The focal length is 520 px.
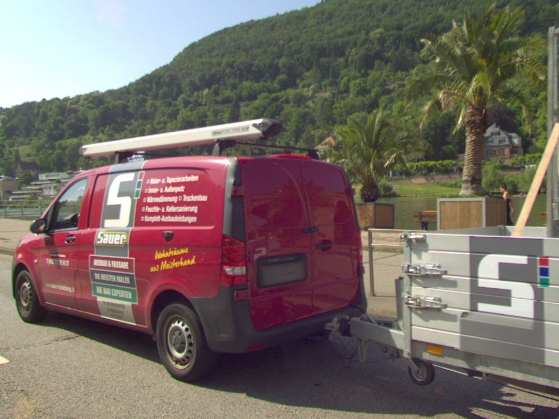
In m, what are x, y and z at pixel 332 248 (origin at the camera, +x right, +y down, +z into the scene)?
(0.42, 0.31, 4.19)

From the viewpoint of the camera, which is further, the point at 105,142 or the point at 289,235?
the point at 105,142

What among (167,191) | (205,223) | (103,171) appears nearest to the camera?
(205,223)

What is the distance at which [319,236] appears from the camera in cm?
408

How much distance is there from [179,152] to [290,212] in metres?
1.23

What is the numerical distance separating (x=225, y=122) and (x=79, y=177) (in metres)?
2.25

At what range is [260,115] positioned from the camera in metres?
4.02

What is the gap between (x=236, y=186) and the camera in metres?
3.90

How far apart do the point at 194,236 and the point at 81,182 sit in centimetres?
232

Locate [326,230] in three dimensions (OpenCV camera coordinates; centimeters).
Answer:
(37, 16, 414)

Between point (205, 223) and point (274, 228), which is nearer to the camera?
point (274, 228)

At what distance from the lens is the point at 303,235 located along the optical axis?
3.96m

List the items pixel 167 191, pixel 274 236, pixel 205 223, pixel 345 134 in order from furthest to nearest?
pixel 345 134, pixel 167 191, pixel 205 223, pixel 274 236

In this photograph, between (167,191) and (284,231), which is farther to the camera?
(167,191)

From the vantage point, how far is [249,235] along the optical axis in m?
3.65

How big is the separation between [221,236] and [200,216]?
0.33 metres

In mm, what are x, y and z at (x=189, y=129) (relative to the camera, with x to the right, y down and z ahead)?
(-812, -704, 4628)

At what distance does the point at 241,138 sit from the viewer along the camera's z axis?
4.09 meters

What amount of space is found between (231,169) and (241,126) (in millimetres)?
404

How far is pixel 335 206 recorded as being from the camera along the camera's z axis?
14.1 ft

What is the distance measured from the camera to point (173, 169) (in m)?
4.48

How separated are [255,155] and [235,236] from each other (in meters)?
0.62

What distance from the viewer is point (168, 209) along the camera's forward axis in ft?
14.5
